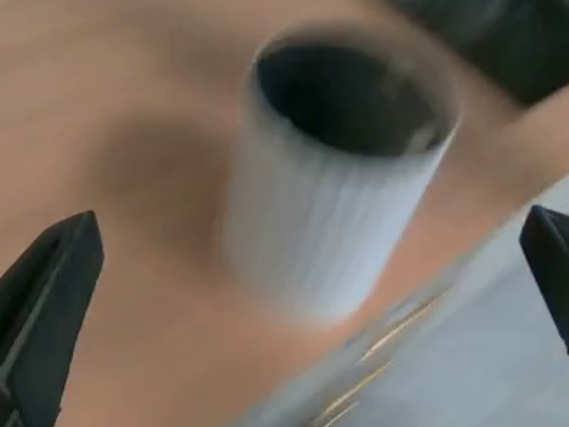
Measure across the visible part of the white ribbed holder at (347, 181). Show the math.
True span ≈ 12.7 cm
Edge pixels: (245, 130), (411, 213)
Span in pixels = √((411 − 245)² + (213 − 130)²) = 186 px
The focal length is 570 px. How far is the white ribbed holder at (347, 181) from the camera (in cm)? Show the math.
Depth = focal length × true span ÷ span in pixels = 570 × 12.7 ÷ 186 = 38.9 cm
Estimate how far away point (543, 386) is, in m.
1.396
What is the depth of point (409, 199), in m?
0.384
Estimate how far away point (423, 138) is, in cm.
40.6
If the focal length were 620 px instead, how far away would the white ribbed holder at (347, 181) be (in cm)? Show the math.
Depth = focal length × true span ÷ span in pixels = 620 × 12.7 ÷ 186 = 42.3 cm
